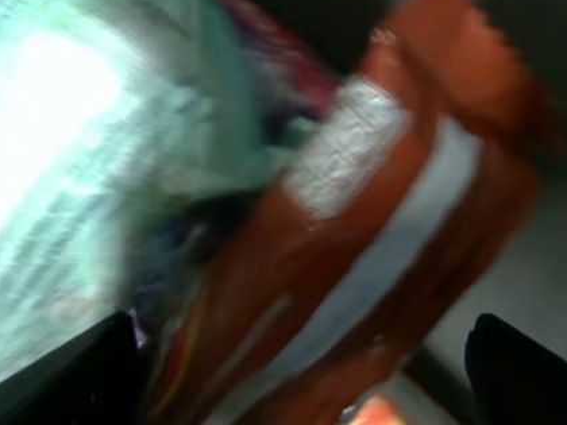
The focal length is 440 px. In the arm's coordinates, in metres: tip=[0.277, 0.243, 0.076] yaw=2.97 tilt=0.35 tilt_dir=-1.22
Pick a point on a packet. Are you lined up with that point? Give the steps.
Packet: at (386, 217)
Going straight down, the gripper lands at: (297, 338)
Error right in the image ≈ 0.018 m
Error up in the image ≈ 0.032 m
Image right, in the arm's axes = (cos(yaw), sin(yaw)) = (cos(2.97), sin(2.97)) = (-0.985, 0.171)
Image up, in the arm's axes = (-sin(yaw), cos(yaw)) = (-0.171, -0.985)
Move = error right * image right + error up * image up = 0.018 * (-0.985, 0.171) + 0.032 * (-0.171, -0.985) = (-0.023, -0.028) m
Target = tip + move = (0.277, 0.243) + (-0.023, -0.028) = (0.254, 0.215) m
Length of the move = sqrt((-0.023)^2 + (-0.028)^2) = 0.036 m
Lined up (within 0.02 m)? 0.036 >= 0.02, so no
